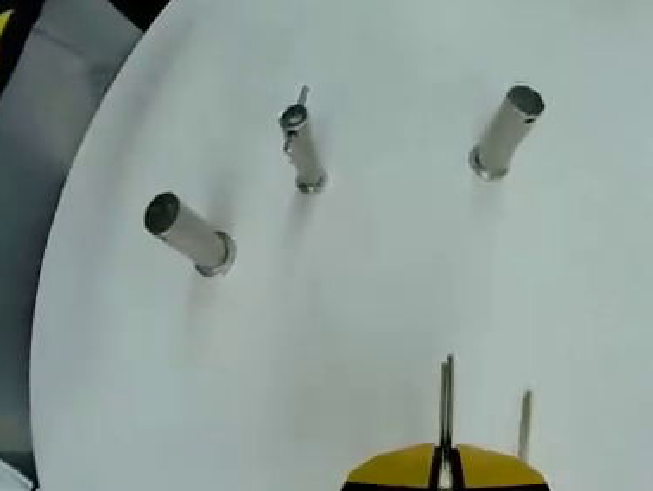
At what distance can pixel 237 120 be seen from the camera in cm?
24.3

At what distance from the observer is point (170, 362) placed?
0.198 meters

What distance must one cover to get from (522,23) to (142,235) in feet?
1.142

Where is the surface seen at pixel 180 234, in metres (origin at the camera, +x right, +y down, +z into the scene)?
(-0.065, -0.006, 0.153)

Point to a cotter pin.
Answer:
(448, 407)

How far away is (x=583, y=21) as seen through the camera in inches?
9.95

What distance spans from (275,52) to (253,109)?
0.194ft

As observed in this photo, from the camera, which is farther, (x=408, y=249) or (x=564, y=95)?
(x=564, y=95)

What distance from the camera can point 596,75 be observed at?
0.228 m

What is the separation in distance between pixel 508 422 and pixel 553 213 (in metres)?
0.131

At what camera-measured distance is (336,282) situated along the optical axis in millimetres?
199

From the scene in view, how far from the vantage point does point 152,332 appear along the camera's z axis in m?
0.205

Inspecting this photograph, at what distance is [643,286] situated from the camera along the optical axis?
0.172m

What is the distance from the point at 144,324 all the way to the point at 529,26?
1.243 ft

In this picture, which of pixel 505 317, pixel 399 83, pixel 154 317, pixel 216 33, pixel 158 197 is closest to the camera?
pixel 158 197

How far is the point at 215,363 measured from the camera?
194 mm

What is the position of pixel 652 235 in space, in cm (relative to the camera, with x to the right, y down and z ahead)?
(22.3, -1.4, 18.1)

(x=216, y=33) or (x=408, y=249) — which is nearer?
(x=408, y=249)
